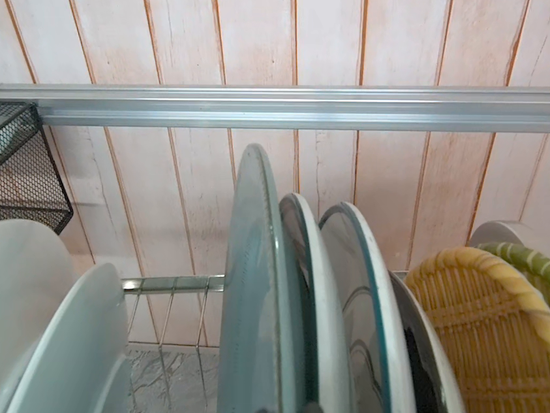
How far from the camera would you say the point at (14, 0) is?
45.4 cm
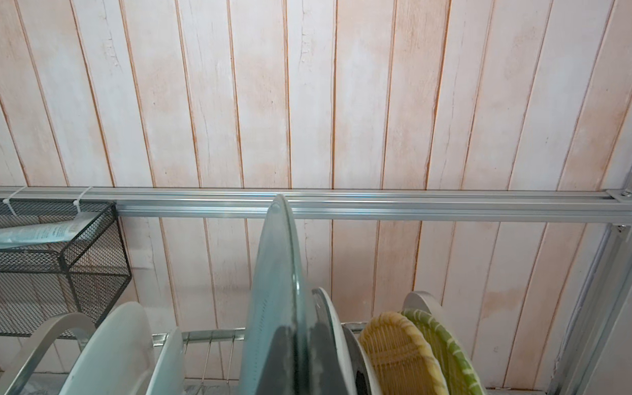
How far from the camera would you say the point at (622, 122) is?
46.5 cm
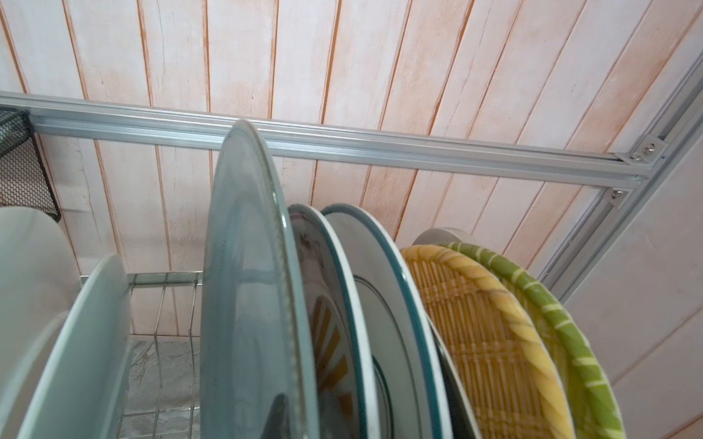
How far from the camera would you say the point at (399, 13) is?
38.4 cm
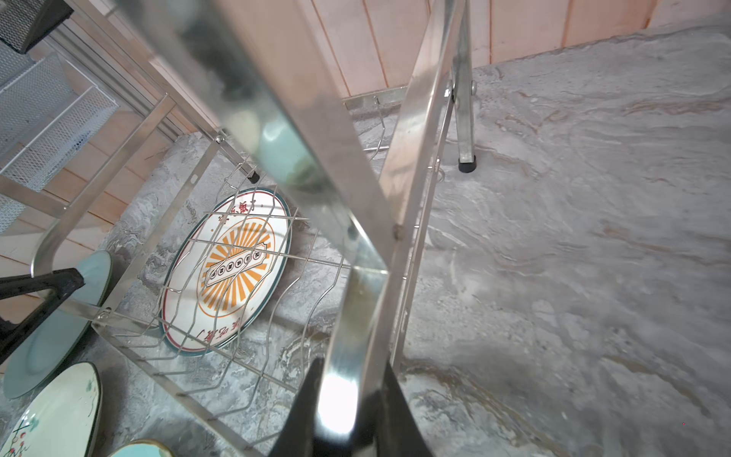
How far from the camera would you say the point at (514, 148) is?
24.8 cm
